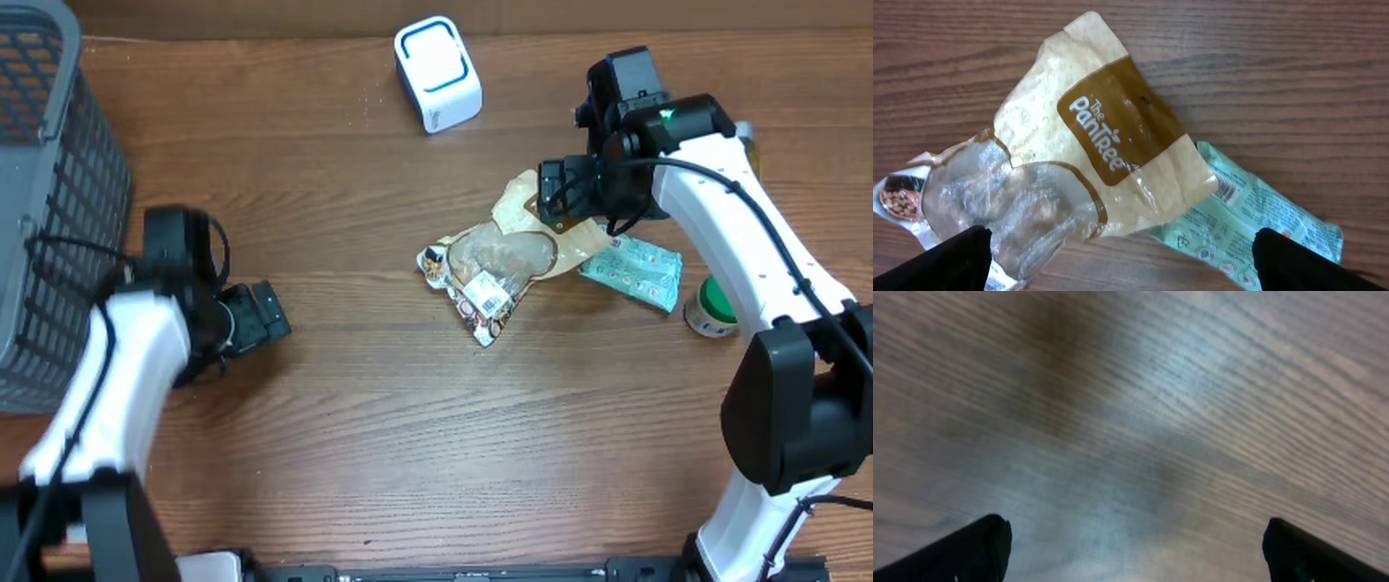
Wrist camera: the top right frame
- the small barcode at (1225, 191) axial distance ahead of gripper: 8 centimetres
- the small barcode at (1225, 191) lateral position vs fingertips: right by 7 centimetres
